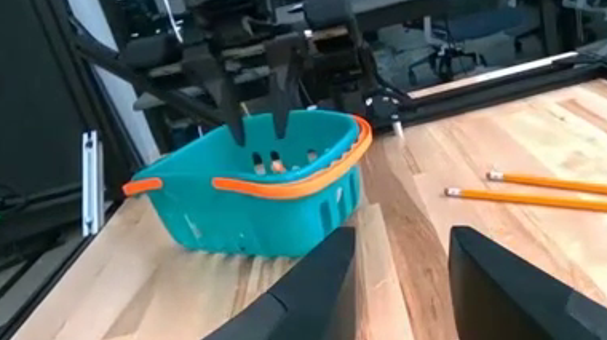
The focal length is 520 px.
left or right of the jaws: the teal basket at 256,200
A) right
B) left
B
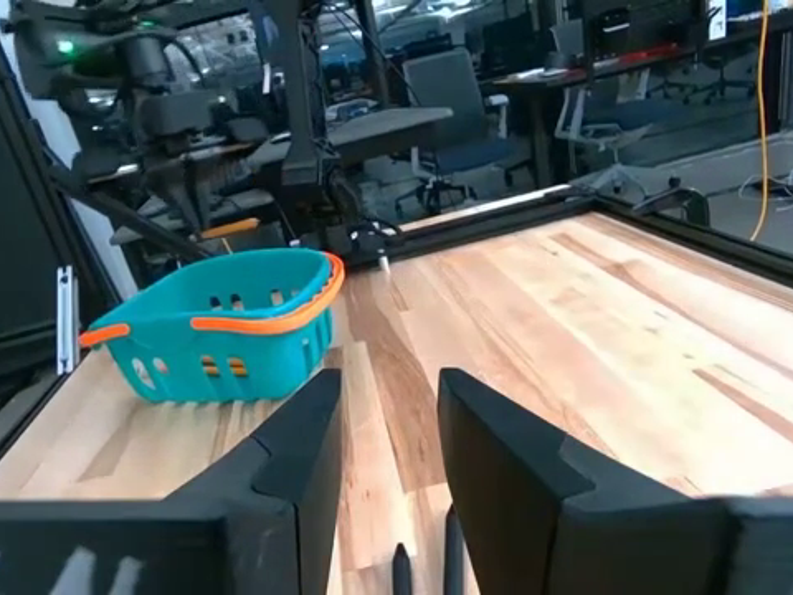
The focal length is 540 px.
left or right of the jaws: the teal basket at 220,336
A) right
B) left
B
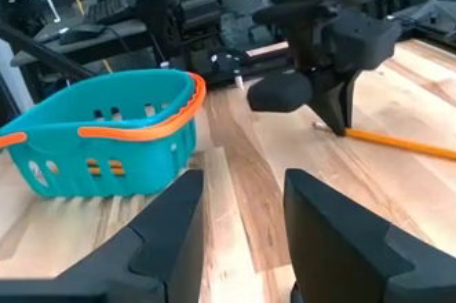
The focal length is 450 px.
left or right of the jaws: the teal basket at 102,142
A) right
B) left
B
